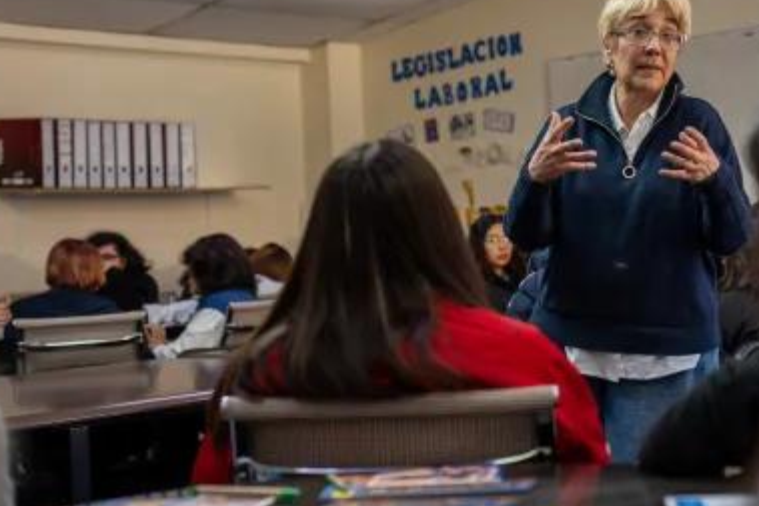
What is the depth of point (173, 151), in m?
6.523
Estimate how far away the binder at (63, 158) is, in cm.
609.4
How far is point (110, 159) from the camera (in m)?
6.258
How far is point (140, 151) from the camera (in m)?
6.379
